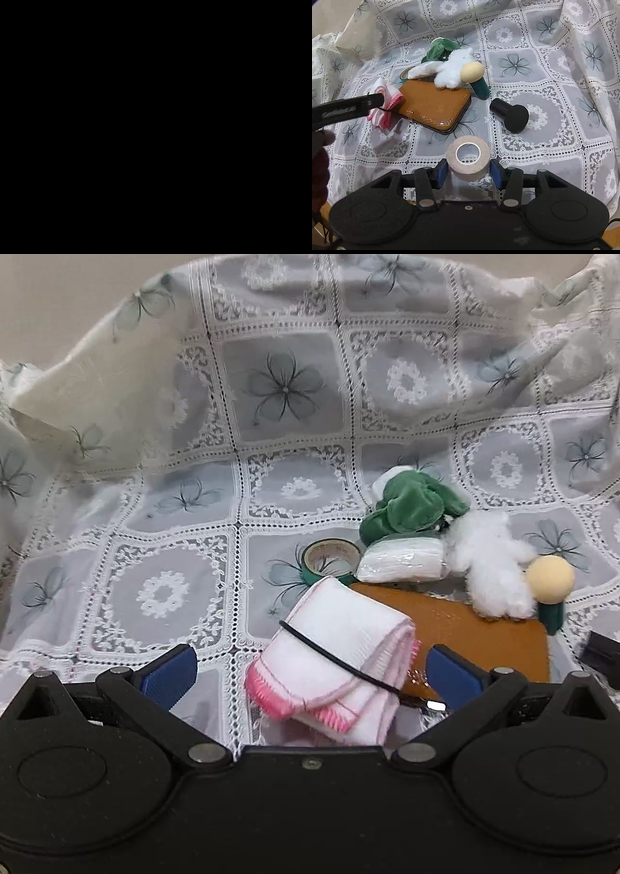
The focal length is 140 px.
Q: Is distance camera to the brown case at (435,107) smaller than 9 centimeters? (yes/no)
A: No
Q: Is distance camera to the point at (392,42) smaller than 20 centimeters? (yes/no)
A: No
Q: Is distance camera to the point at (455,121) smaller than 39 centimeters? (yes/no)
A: Yes
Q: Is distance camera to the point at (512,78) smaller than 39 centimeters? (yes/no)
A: Yes
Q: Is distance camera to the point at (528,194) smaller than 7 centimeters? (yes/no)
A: No
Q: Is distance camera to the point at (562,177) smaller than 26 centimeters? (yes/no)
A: Yes
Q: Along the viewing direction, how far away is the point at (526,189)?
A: 13.5 centimeters
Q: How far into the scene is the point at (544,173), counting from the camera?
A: 8.3 centimeters
